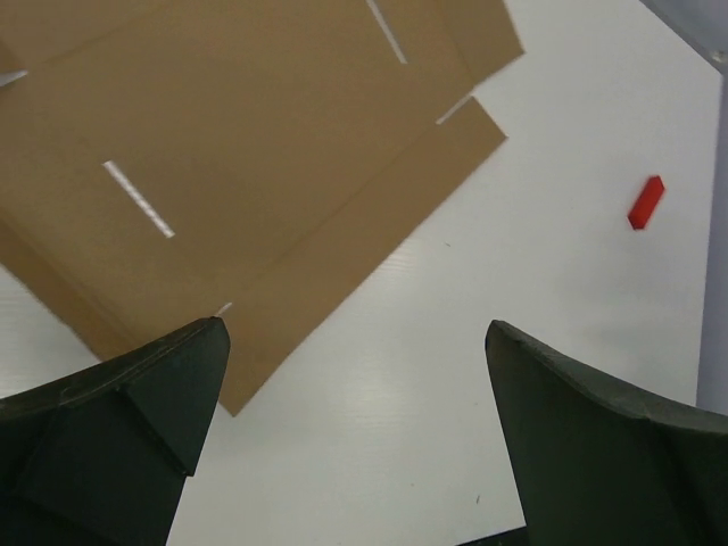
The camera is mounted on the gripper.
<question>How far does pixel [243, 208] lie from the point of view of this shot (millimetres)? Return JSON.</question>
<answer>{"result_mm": 328}</answer>
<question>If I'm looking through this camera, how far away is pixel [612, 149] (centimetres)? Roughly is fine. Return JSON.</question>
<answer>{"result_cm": 59}</answer>
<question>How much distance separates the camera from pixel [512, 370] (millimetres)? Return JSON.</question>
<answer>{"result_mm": 122}</answer>
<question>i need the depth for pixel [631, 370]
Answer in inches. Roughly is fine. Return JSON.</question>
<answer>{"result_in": 25}</answer>
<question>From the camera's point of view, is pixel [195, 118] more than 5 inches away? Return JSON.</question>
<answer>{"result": true}</answer>
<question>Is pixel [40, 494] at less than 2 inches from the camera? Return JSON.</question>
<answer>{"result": false}</answer>
